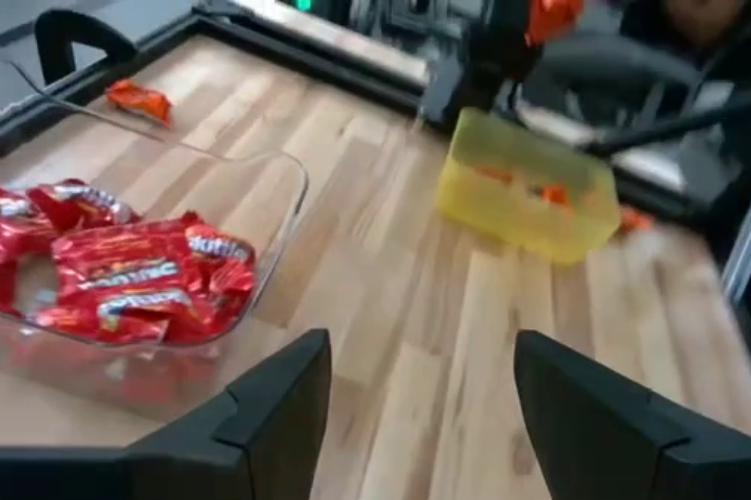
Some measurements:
Relative to the jaws, the side-to-side position of the red candy packet seen at (x=17, y=232) is 26 cm left.
The camera is separated from the red candy packet seen at (x=17, y=232) by 33 cm.
